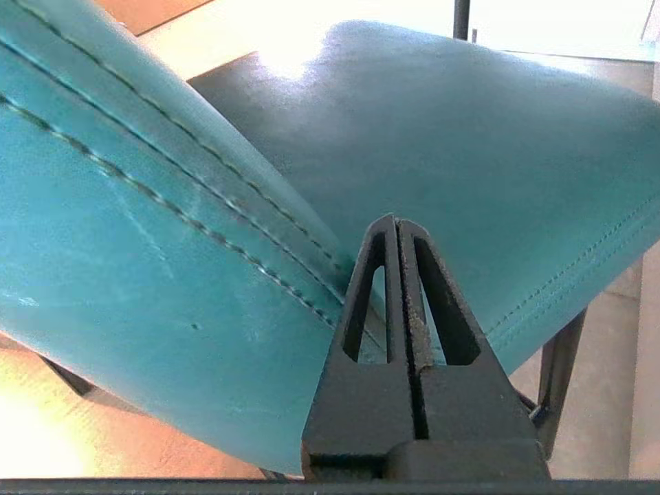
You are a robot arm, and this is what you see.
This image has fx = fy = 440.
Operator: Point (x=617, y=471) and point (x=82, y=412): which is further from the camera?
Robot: point (x=82, y=412)
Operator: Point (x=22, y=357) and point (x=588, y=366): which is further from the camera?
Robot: point (x=22, y=357)
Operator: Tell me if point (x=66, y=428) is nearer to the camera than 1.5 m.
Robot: yep
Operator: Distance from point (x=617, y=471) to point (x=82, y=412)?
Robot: about 0.964 m
